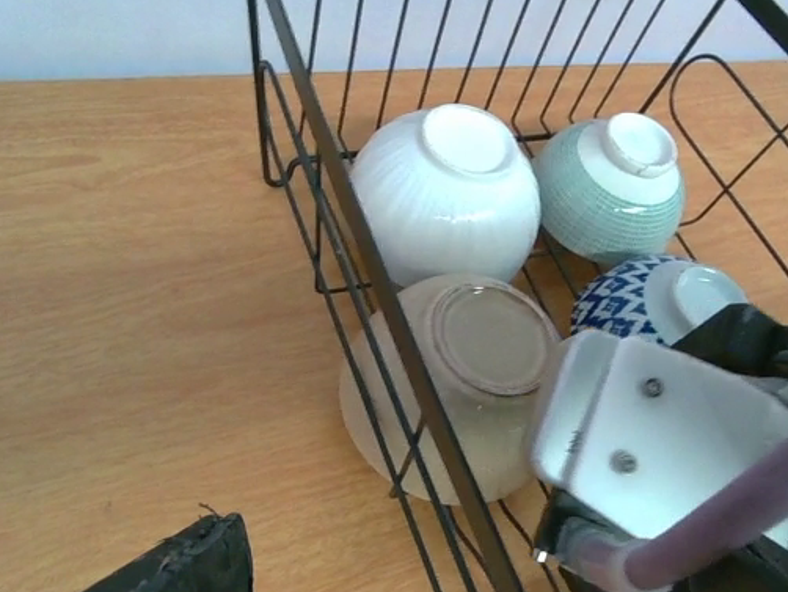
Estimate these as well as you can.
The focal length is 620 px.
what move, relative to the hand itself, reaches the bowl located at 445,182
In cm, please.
1.5 centimeters to the left; 0.4 centimeters up; 24.7 centimeters forward

